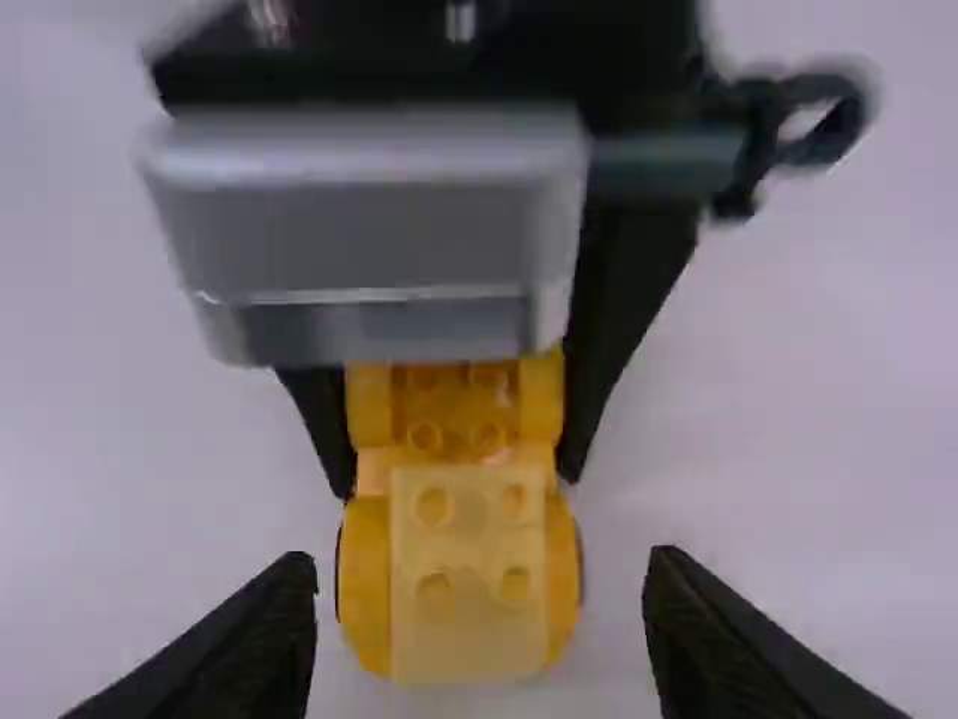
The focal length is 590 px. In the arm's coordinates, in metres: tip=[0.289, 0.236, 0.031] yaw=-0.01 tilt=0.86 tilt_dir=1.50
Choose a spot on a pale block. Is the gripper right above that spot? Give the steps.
Pale block: pixel (467, 575)
Spot straight below the gripper: (476, 590)
Offset right in the picture: about -0.002 m
Offset up in the picture: about 0.003 m
Picture right, in the arm's axes = (cos(yaw), sin(yaw)) = (cos(-0.01), sin(-0.01)) = (1.000, -0.010)
Picture up, in the arm's axes = (-sin(yaw), cos(yaw)) = (0.010, 1.000)
Move = offset right * picture right + offset up * picture up = -0.002 * (1.000, -0.010) + 0.003 * (0.010, 1.000) = (-0.002, 0.003) m
New position = tip + move = (0.289, 0.236) + (-0.002, 0.003) = (0.287, 0.239) m
Length of the move = sqrt((-0.002)^2 + 0.003^2) = 0.004 m
Lined up (within 0.02 m)? 0.004 < 0.02, so yes
